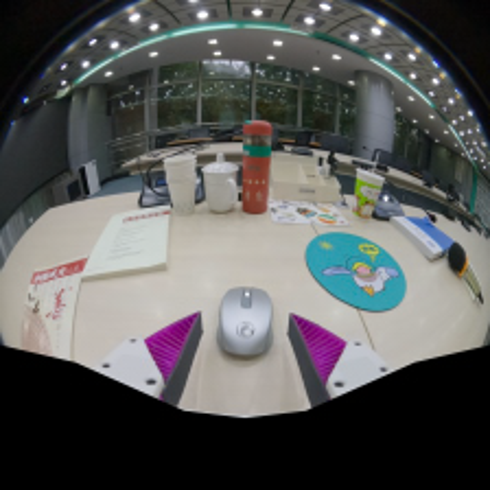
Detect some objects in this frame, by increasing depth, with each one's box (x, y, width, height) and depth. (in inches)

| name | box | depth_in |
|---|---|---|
| silver computer mouse | [217, 287, 54, 70] | 7.9 |
| teal round mouse pad | [306, 232, 101, 79] | 11.7 |
| white paper notepad | [83, 206, 88, 74] | 13.4 |
| red thermos bottle | [243, 120, 28, 94] | 14.3 |
| white paper cup | [164, 155, 33, 27] | 15.0 |
| white lidded mug | [203, 153, 35, 59] | 15.9 |
| white paper cup | [352, 168, 33, 51] | 16.0 |
| white paper cup | [168, 175, 27, 39] | 16.7 |
| sticker sheet | [269, 199, 81, 26] | 19.1 |
| beige box | [271, 153, 70, 50] | 21.9 |

